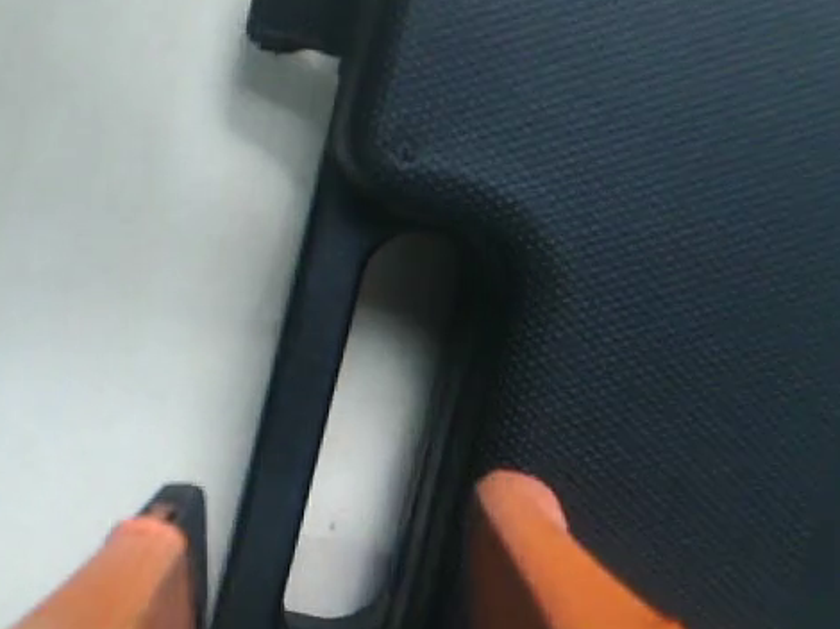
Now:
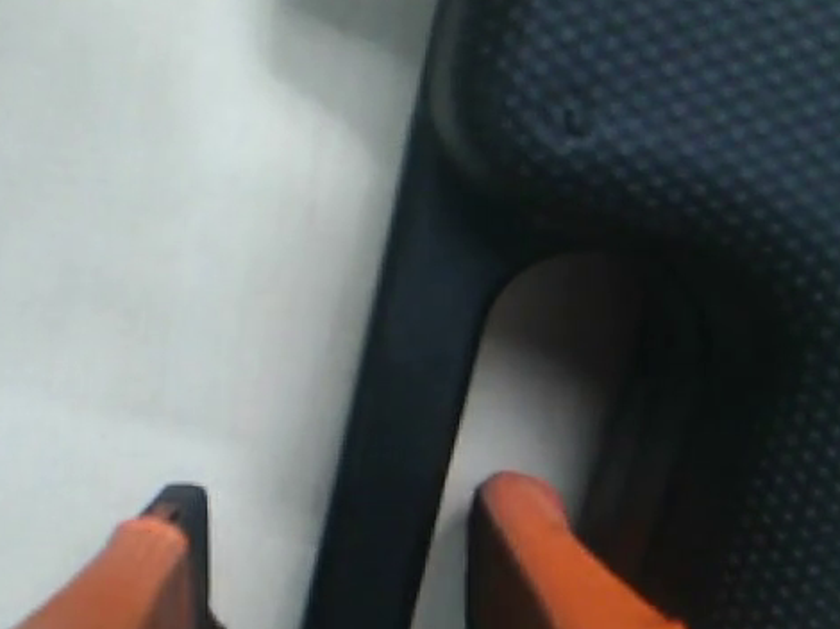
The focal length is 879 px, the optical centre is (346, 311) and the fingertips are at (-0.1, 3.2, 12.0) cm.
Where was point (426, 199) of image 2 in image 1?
[329, 202]
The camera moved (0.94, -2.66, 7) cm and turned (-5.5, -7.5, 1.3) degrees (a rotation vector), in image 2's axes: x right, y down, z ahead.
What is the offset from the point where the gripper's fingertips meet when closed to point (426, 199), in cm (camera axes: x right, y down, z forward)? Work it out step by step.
Match in image 1: (329, 202)
Lens distortion: small
With the camera's turn undone = (329, 202) rotated by (5.5, 7.5, -1.3) degrees = (442, 113)
Parallax in y = 113 − 199 = -86 px
Pixels from centre = 113 − 311 = -198 px
Depth = (focal length × move down − pixels from centre × move ahead) / parallax = (879 × (-2.66) − (-198) × 7) / (-86) = (-2338.14 − (-1386)) / (-86) = -952.14 / (-86) = 11.1 cm
Right of the camera = (x − centre x) × depth / focal length = (426 − 346) × 11.1 / 879 = 1.0 cm
Down from the camera = (y − centre y) × depth / focal length = (199 − 311) × 11.1 / 879 = -1.4 cm
Offset = (right, down, depth) − fingertips = (1.0, -1.4, 11.1) − (-0.1, 3.2, 12.0) = (1.1, -4.6, -0.9) cm
Between the fingers? no
